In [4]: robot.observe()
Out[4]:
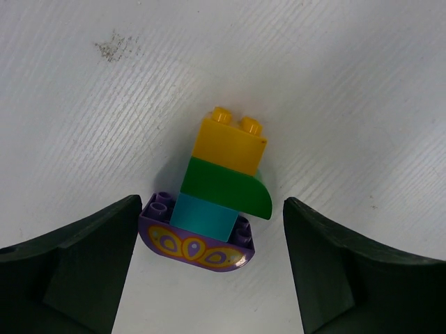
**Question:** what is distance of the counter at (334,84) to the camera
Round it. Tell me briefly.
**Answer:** The counter at (334,84) sits 15 cm from the camera.

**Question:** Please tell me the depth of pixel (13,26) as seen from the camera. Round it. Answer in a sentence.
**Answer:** The estimated depth of pixel (13,26) from the camera is 14 cm.

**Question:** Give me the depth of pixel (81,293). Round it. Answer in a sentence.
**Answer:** From where the picture was taken, pixel (81,293) is about 9 cm away.

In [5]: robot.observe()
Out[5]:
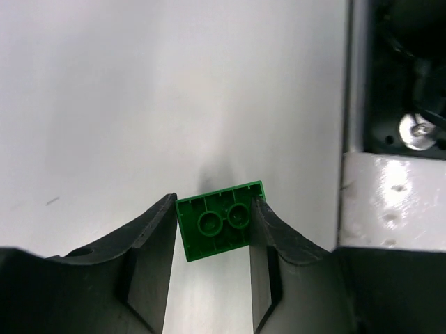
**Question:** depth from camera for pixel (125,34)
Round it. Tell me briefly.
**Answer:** Pixel (125,34) lies at roughly 20 cm from the camera.

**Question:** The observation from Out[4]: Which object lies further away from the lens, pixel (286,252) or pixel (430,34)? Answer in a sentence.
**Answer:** Looking at pixel (286,252) and pixel (430,34), the one further back is pixel (286,252).

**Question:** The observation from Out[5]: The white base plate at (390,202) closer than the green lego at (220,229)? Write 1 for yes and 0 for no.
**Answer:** 0

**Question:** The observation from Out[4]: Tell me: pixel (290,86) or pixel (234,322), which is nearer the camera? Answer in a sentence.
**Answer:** Looking at pixel (290,86) and pixel (234,322), what sits nearer the lens is pixel (290,86).

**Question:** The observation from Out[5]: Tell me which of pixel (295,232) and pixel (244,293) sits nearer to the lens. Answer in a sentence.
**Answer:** Of pixel (295,232) and pixel (244,293), the shallower in depth is pixel (295,232).

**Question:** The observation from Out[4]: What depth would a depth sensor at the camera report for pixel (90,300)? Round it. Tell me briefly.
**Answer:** Pixel (90,300) is at a depth of 9 cm.

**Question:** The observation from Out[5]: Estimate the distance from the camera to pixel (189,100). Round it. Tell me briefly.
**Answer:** The camera is separated from pixel (189,100) by 20 cm.

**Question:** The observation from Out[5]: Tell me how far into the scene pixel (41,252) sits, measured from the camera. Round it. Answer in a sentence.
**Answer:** As far as I can tell, pixel (41,252) is 18 cm from the camera.

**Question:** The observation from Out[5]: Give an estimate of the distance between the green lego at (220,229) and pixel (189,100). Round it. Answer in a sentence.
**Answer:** The Euclidean distance from the green lego at (220,229) to pixel (189,100) measures 10 cm.

